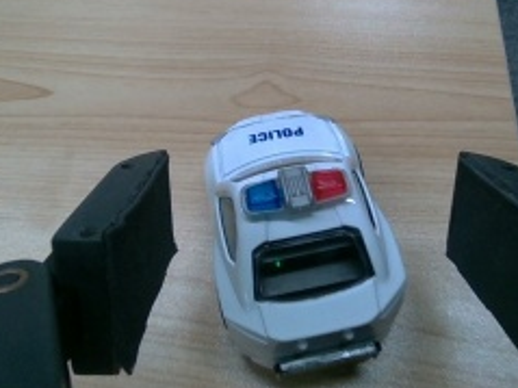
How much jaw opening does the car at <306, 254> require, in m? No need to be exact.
0.04
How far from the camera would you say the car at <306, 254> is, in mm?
94
